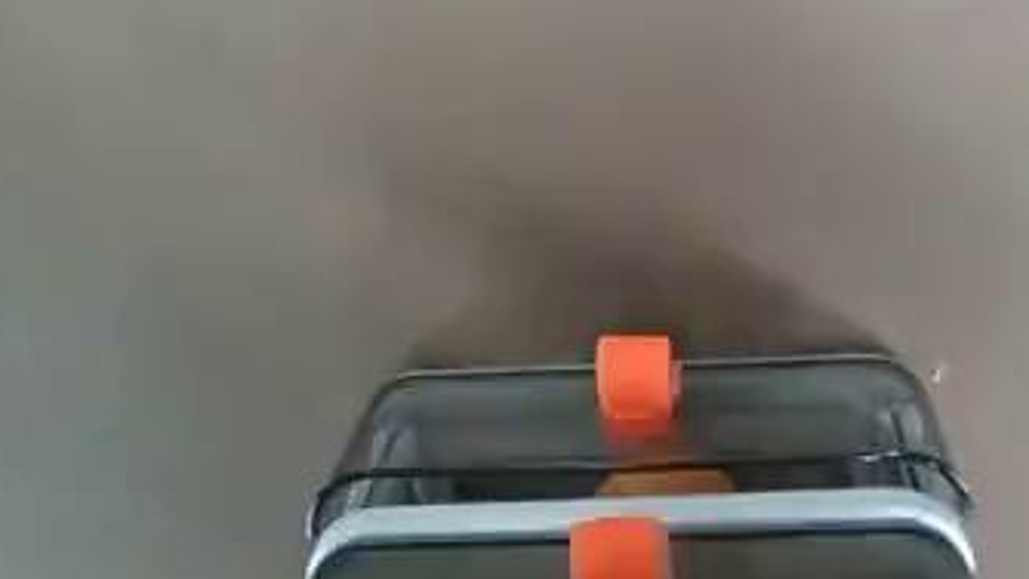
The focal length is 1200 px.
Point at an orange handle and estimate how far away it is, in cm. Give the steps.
Position in the image: (614, 571)
Edge pixels: (571, 575), (670, 575)
Size in pixels = 670 − 571 = 99 px
True size ≈ 1.7 cm
Distance = focal length × true size / size in pixels = 1200 × 1.7 / 99 = 20.6 cm
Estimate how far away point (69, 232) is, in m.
0.260
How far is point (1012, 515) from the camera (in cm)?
29.3
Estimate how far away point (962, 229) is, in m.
0.255
